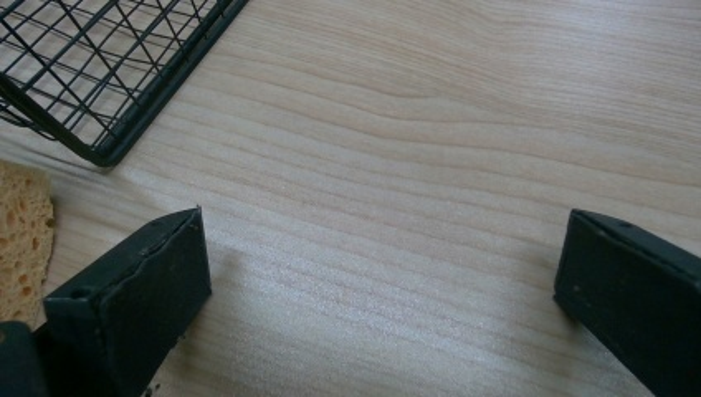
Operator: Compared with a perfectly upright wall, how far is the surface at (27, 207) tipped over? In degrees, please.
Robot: 5 deg
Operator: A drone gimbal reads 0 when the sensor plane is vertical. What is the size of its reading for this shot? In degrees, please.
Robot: 64 deg
